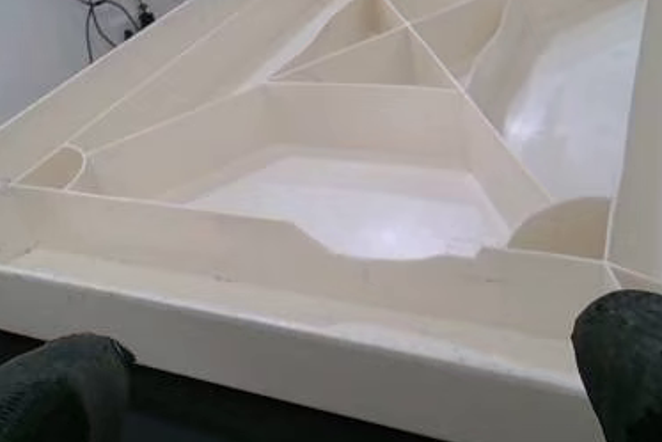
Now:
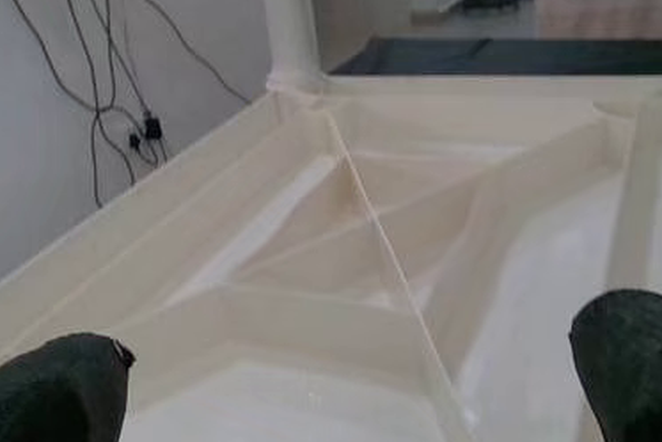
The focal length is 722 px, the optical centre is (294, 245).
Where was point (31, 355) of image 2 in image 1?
on the gripper
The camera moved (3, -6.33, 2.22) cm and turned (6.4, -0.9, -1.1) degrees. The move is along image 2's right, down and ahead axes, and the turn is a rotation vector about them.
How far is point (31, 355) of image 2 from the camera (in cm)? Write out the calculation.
Same point in image 1: it moves with the camera, so can't triangulate
Depth by eye: about 8.8 cm
